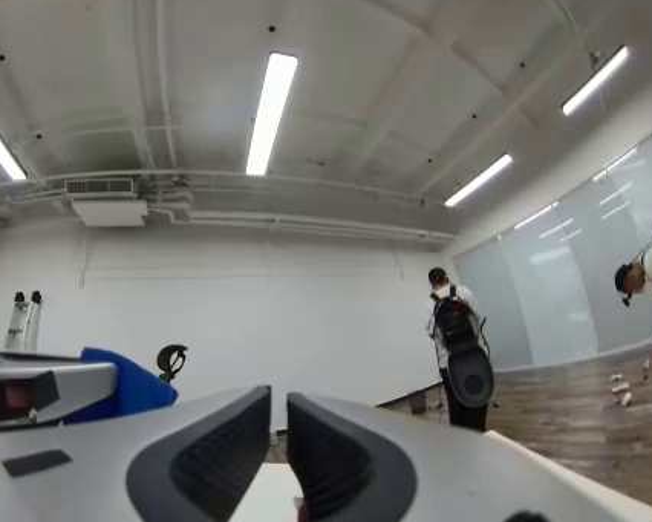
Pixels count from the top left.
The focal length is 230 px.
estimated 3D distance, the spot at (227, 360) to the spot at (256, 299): 3.0ft
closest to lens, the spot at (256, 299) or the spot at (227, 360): the spot at (227, 360)
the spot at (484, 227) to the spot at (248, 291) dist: 14.9ft
